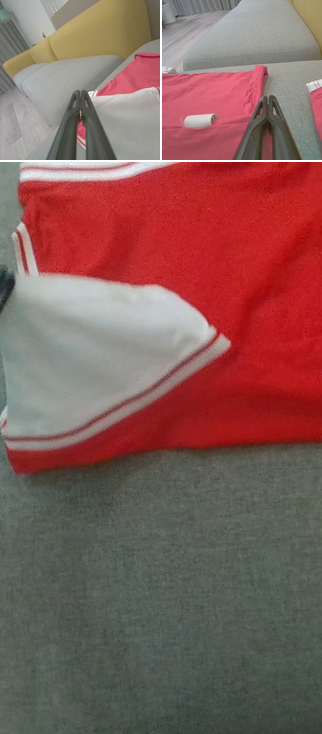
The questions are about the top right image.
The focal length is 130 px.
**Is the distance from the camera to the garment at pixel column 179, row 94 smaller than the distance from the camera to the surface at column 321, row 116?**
no

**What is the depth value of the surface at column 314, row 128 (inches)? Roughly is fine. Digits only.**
6

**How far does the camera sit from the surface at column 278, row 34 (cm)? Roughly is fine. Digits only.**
49

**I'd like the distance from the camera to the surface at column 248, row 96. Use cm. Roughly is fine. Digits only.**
20

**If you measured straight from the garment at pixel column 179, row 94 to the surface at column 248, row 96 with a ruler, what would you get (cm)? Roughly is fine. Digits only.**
14

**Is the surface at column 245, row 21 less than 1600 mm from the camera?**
yes

